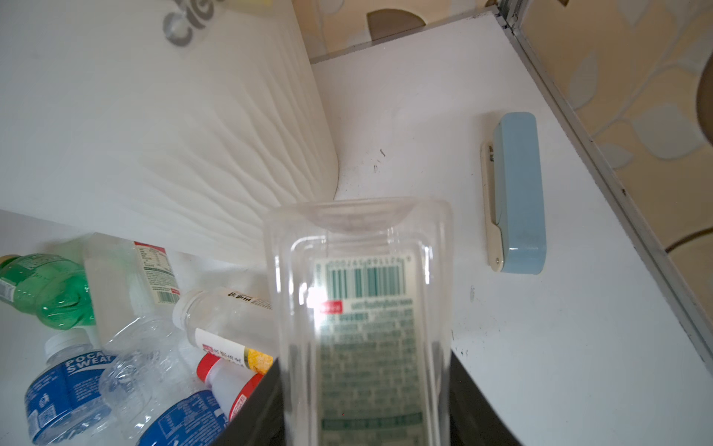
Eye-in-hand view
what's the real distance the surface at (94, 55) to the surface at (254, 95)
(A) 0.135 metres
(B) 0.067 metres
(B)
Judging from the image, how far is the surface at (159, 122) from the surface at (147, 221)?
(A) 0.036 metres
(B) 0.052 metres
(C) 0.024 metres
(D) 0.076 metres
(D)
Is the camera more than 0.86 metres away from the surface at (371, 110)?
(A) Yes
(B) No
(B)
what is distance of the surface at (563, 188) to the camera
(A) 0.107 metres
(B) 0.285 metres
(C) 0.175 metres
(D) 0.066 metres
(B)
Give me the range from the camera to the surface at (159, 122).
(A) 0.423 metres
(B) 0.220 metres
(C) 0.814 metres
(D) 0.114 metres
(D)
